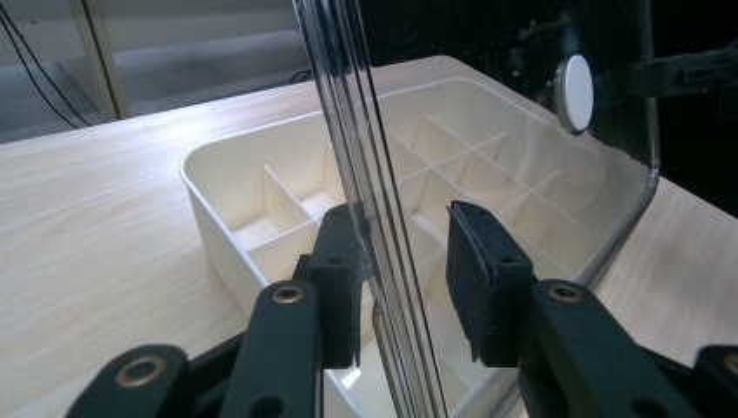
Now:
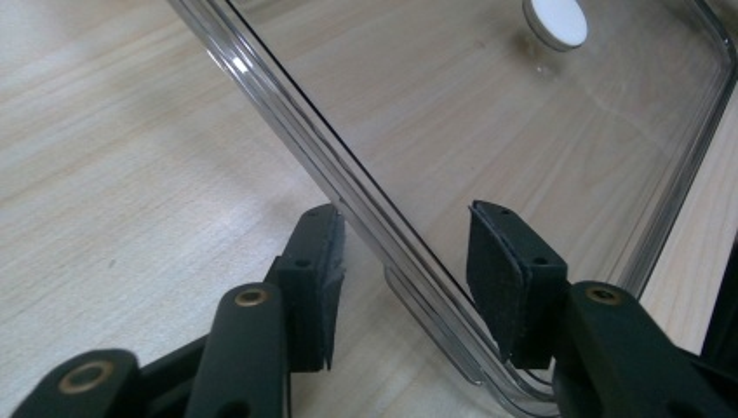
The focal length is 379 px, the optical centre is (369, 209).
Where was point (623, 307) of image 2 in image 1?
on the gripper
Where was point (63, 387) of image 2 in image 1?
on the gripper
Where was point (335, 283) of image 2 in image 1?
on the gripper
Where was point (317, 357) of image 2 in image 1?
on the gripper
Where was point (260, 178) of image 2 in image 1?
out of view
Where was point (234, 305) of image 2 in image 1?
on the gripper
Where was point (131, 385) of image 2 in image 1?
on the gripper
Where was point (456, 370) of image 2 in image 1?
out of view
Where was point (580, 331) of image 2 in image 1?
on the gripper
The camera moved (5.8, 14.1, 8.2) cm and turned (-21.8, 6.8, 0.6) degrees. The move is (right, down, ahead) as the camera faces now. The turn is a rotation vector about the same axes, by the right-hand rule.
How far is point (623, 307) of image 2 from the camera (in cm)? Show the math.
In image 1: it moves with the camera, so can't triangulate
Depth by eye ≈ 6.3 cm
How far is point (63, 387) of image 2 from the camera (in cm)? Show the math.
In image 1: it moves with the camera, so can't triangulate
Depth by eye ≈ 5.0 cm
